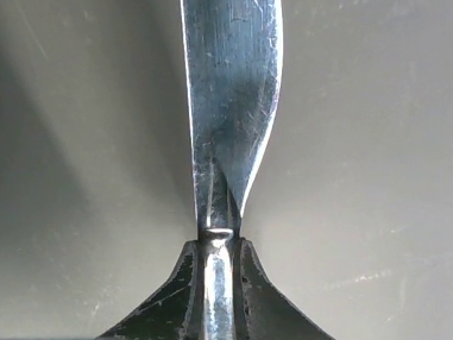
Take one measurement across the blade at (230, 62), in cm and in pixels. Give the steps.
Real span ≈ 2.6 cm
Endpoints: (186, 66), (281, 59)
Apparent span = √((281 - 186)² + (66 - 59)²) = 95 px
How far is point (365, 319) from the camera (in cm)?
20.4
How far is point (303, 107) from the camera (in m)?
0.140
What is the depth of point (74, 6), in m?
0.117
